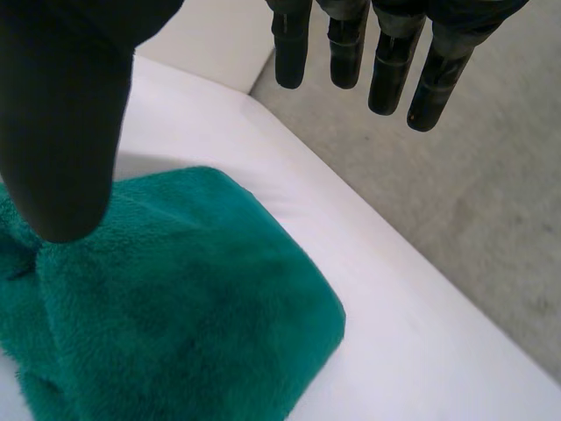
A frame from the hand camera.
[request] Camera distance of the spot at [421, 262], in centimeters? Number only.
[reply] 61.3
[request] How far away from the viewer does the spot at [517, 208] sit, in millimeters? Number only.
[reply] 555
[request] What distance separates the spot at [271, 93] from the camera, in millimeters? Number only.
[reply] 899
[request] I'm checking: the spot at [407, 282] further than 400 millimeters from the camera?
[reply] yes
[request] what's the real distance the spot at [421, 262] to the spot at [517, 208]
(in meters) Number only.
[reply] 0.175
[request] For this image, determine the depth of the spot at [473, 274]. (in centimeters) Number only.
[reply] 59.5
